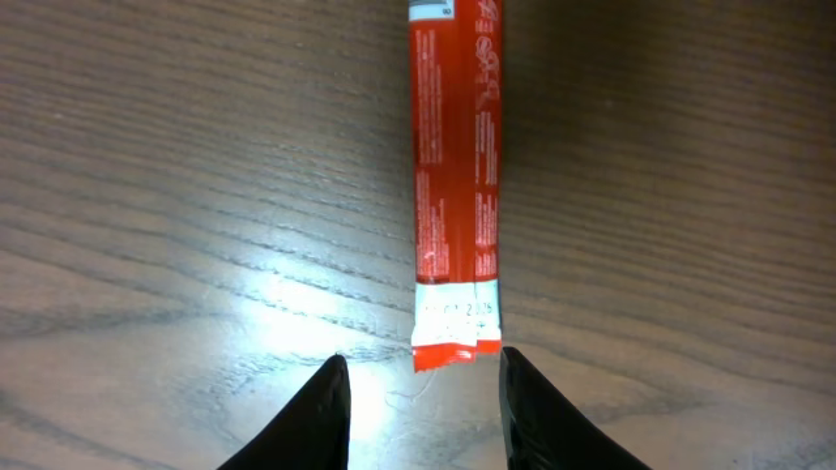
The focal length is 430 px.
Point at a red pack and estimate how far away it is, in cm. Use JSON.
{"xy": [453, 25], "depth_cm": 12.7}
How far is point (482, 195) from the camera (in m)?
0.141
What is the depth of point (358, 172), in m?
0.146
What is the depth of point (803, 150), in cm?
14.6
